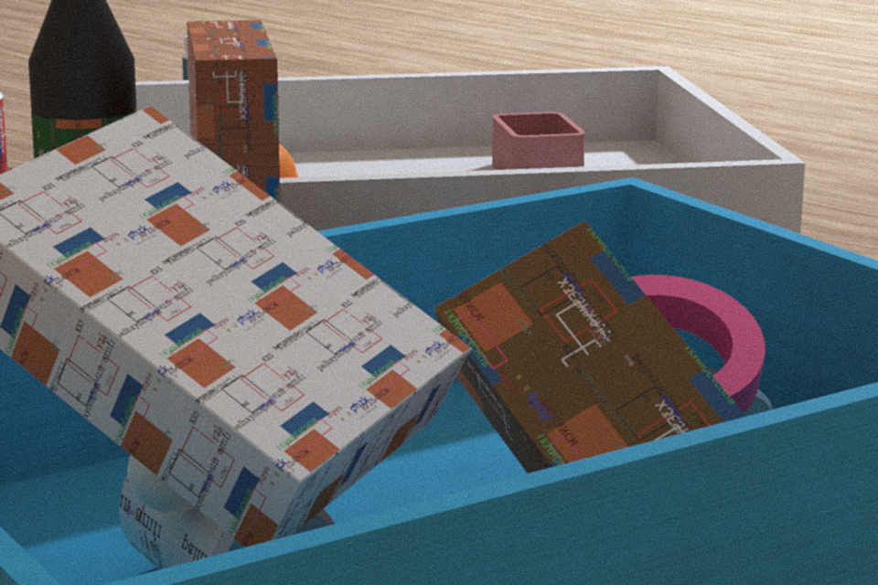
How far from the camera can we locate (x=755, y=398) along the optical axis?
1132 millimetres

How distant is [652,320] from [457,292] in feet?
0.992

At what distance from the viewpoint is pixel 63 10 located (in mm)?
1395

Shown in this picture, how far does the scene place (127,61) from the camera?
141.4 cm

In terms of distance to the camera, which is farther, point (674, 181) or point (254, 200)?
point (674, 181)

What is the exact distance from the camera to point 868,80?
2283mm

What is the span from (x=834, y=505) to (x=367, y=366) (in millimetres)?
241

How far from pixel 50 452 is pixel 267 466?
317 mm

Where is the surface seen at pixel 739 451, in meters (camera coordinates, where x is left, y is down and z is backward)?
(-0.141, 0.075, -0.927)

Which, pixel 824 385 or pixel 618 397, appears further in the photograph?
pixel 824 385

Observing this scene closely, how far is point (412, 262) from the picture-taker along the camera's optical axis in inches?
50.12

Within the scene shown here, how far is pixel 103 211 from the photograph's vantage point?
3.178ft

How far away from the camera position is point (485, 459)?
3.913ft

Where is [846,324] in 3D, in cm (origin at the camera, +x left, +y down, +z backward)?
(-24.8, 2.0, -120.1)

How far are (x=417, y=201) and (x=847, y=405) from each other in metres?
0.647

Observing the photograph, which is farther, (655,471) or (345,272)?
(345,272)

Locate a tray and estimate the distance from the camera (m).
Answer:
(536, 146), 1.794 m

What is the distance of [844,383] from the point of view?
121.1cm
